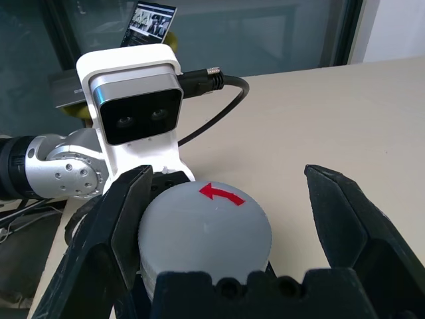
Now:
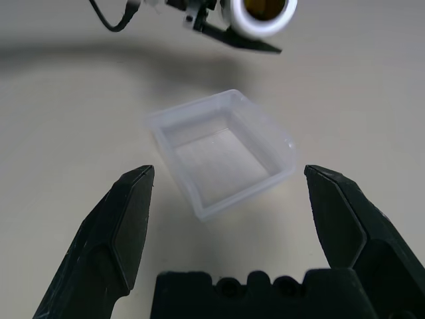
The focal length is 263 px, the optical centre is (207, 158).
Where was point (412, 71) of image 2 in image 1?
out of view
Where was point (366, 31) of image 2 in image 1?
out of view
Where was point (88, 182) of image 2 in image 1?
out of view
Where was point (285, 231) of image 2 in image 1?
out of view
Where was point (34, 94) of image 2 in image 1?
hidden
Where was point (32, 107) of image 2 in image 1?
hidden
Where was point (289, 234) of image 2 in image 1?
out of view
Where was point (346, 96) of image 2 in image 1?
out of view
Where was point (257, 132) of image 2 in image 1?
out of view
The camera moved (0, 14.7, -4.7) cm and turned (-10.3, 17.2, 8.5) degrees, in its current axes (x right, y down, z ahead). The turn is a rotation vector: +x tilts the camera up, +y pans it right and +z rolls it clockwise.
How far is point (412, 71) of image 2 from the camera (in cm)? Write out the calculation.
In image 1: out of view, so can't triangulate
Depth by eye ≈ 40.1 cm
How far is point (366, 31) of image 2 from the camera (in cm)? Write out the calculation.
In image 1: out of view, so can't triangulate
Depth by eye ≈ 51.2 cm
